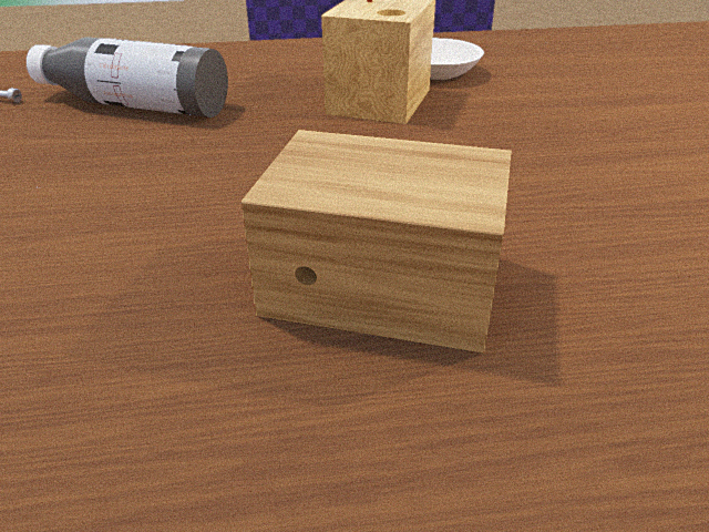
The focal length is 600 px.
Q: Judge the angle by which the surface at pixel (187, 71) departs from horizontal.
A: 53 deg
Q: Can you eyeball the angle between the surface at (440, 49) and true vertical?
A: 38 deg
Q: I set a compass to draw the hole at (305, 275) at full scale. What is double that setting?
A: 1.0 cm
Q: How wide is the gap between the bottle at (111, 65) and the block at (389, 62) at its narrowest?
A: 7.9 cm
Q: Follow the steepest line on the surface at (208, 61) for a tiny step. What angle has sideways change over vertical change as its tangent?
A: 0 deg
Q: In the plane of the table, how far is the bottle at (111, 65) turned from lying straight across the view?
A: 18 deg
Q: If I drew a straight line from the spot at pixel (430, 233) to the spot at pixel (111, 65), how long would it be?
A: 33.2 cm
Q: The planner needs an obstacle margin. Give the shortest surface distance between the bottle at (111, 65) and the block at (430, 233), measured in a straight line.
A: 16.9 cm
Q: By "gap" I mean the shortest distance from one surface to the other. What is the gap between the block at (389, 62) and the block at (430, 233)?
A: 16.1 cm
